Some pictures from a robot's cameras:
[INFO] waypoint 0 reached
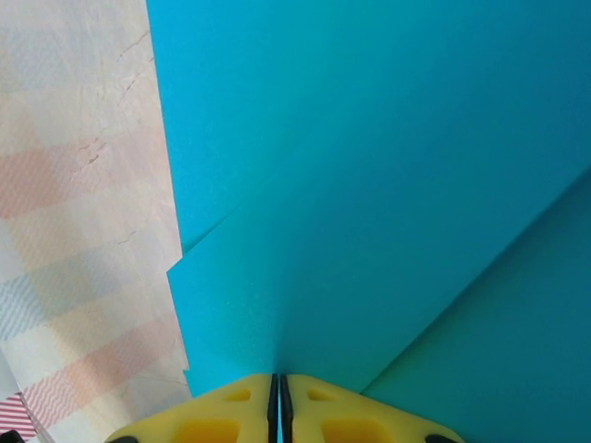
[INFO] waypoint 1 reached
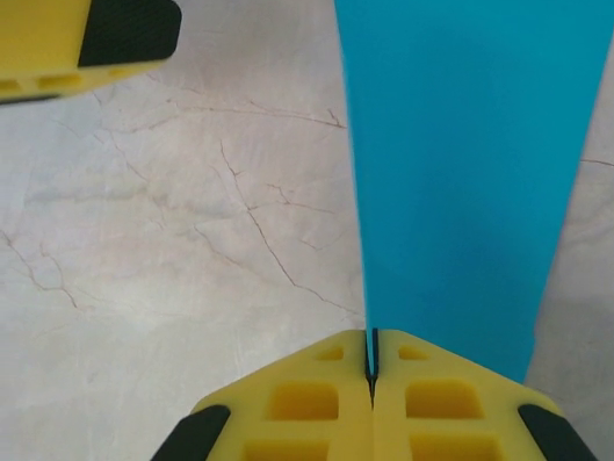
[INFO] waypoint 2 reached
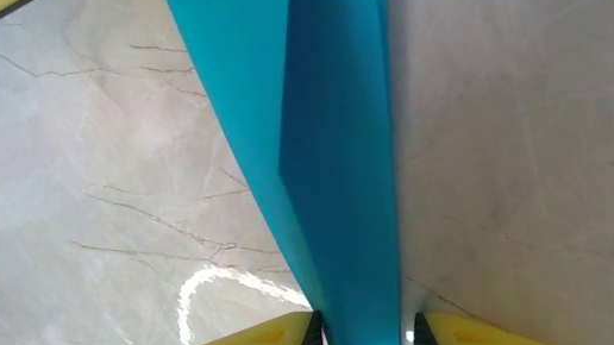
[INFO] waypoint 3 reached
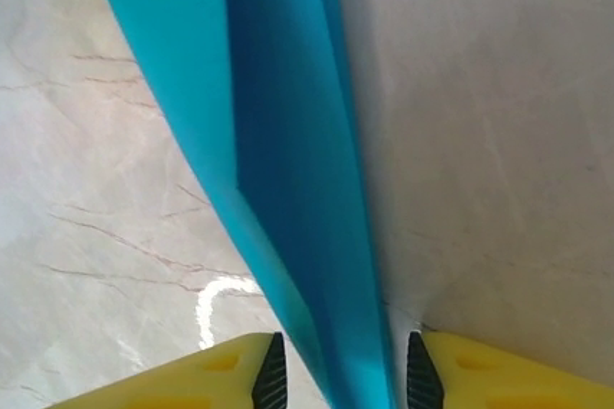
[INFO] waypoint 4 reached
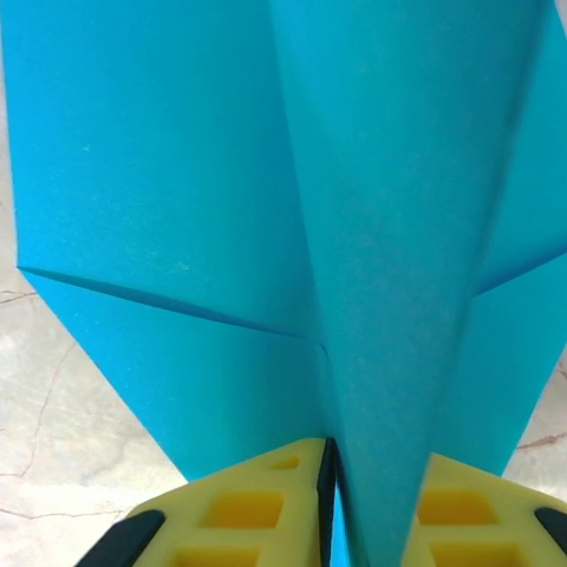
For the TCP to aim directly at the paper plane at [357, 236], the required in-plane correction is 0.00 meters to the right and 0.05 meters up.
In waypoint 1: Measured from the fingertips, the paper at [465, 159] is 0.06 meters away.
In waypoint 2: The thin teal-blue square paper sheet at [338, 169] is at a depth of 0.08 meters.
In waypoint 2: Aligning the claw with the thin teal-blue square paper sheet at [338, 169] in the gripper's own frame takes 0.01 meters to the left and 0.04 meters up.
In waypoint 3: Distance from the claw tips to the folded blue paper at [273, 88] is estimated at 0.05 meters.
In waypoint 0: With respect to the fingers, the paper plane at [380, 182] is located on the right.
